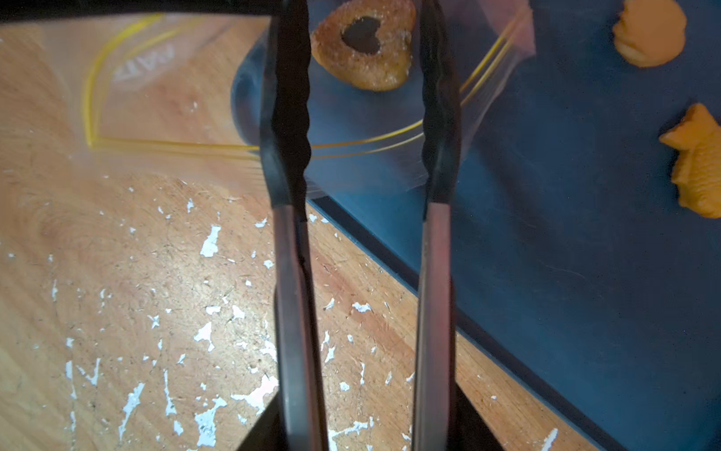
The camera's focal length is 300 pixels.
(1) What is the depth value of the brown heart-shaped cookie near column 366, row 40? (Unit: cm) Digits only.
Solution: 17.1
(2) At what distance from the camera does the point at column 613, row 180 appear? (Unit: cm) Digits only.
Solution: 18.5
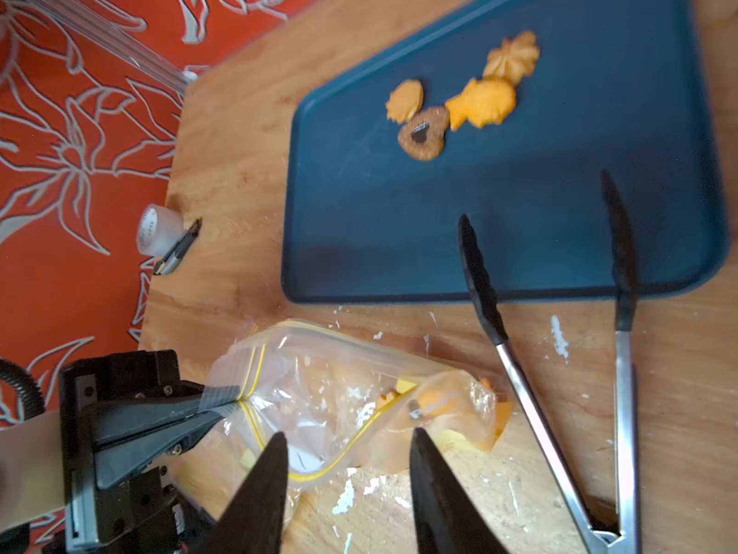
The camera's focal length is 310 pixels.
(3) What is the depth value of the blue tray near column 492, row 192? (Unit: cm) Digits only.
Solution: 27.7
(4) At what distance from the camera does the point at column 227, row 446 appear? (Unit: cm) Digits only.
Solution: 42.2
